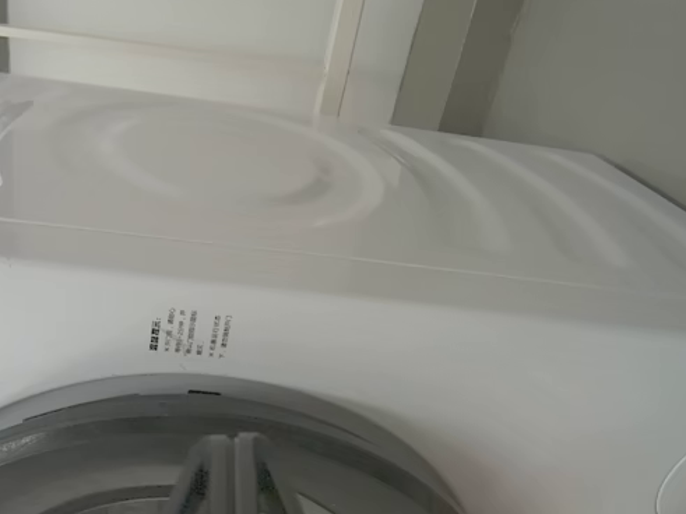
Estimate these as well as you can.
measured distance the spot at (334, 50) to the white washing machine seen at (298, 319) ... 921 mm
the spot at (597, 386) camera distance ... 451 mm
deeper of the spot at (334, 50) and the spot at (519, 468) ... the spot at (334, 50)
